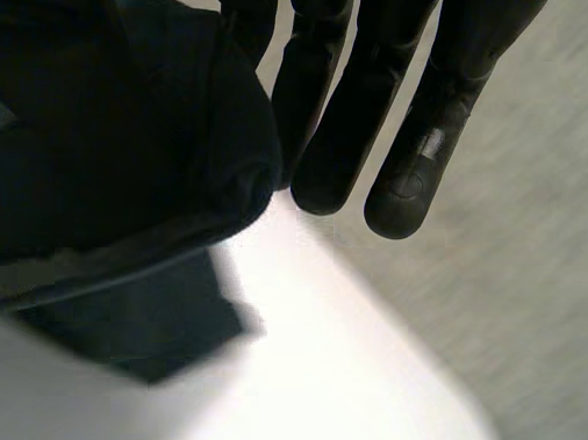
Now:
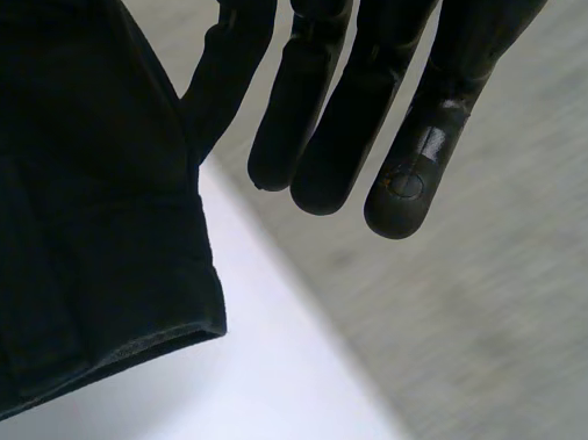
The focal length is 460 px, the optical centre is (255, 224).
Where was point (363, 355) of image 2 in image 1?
[341, 243]
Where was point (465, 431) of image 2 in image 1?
[437, 294]
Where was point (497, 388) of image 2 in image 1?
[461, 251]
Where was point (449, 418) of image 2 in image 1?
[422, 285]
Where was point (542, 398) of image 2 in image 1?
[500, 253]
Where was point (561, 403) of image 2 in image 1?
[516, 254]
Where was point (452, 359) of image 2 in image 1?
[420, 232]
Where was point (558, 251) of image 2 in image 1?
[503, 118]
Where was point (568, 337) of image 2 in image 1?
[518, 194]
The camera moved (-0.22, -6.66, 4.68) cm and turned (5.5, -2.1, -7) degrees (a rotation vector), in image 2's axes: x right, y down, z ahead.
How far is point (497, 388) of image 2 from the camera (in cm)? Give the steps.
In image 1: (461, 251)
Lens distortion: small
Without the rotation = (461, 251) rotated by (-5.5, 2.1, 7) degrees = (477, 323)
Shift in y = 323 − 388 = -65 px
Pixels from centre = 323 − 224 = 99 px
Depth = (focal length × move down − pixels from centre × move ahead) / shift = (460 × (-6.66) − 99 × 4.68) / (-65) = (-3063.6 − 463.32) / (-65) = -3526.92 / (-65) = 54.3 cm
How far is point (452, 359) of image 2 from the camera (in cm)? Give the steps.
In image 1: (420, 232)
Lens distortion: small
Without the rotation = (420, 232) rotated by (-5.5, 2.1, 7) degrees = (436, 298)
Shift in y = 298 − 359 = -61 px
Pixels from centre = 298 − 224 = 74 px
Depth = (focal length × move down − pixels from centre × move ahead) / shift = (460 × (-6.66) − 74 × 4.68) / (-61) = (-3063.6 − 346.32) / (-61) = -3409.92 / (-61) = 55.9 cm
